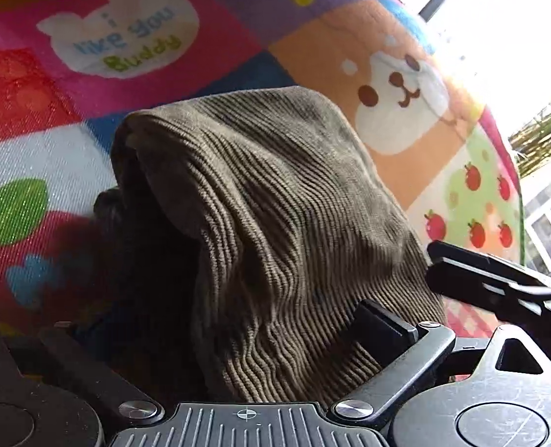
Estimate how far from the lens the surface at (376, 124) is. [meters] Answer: 0.334 m
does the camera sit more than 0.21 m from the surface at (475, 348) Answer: nope
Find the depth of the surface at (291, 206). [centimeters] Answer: 12.2 cm
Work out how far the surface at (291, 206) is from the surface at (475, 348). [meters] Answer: 0.074 m
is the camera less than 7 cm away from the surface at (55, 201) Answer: nope
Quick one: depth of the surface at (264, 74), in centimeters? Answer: 31.0 cm
